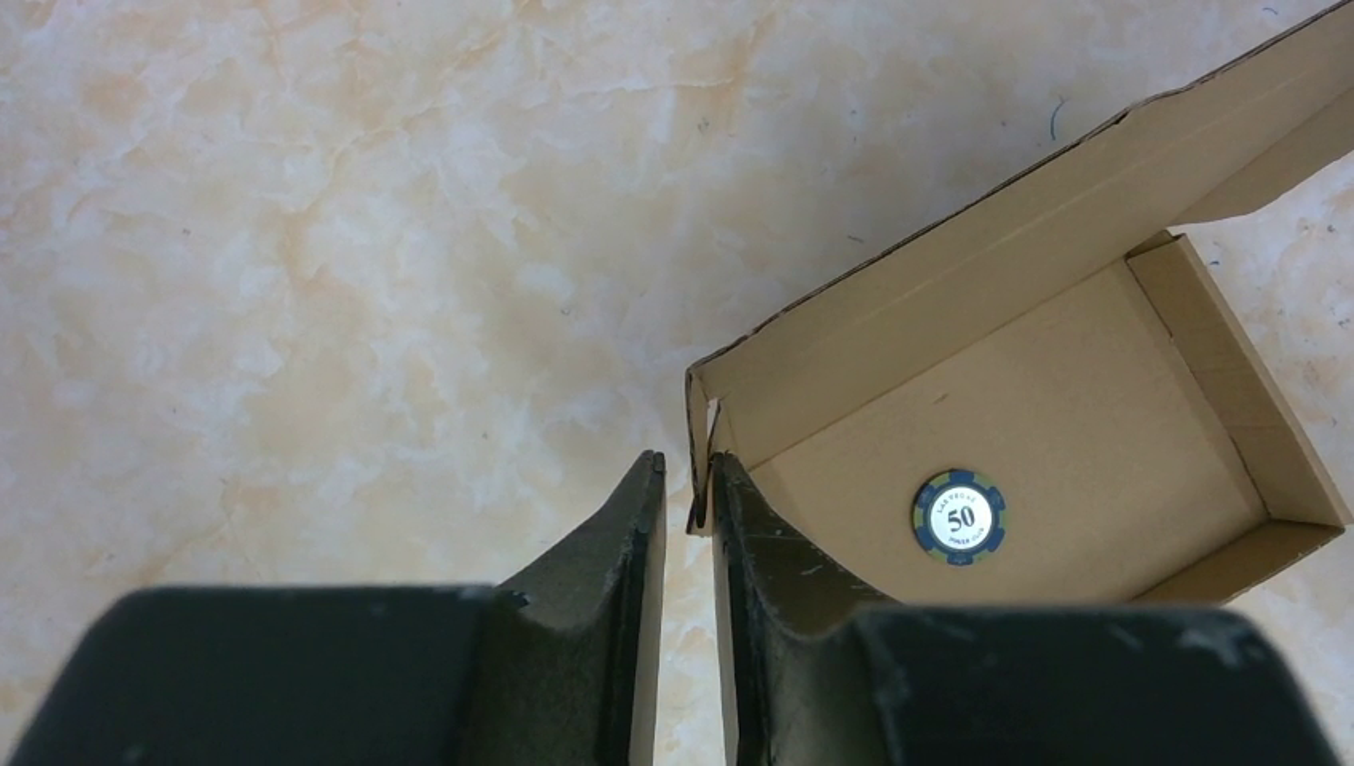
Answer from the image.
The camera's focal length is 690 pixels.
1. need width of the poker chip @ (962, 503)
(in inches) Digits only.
1.5
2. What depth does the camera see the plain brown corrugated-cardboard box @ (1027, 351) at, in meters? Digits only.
0.296
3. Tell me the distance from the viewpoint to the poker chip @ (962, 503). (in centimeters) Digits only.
29.0
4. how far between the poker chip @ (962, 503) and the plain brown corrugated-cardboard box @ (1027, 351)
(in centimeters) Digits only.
7.1
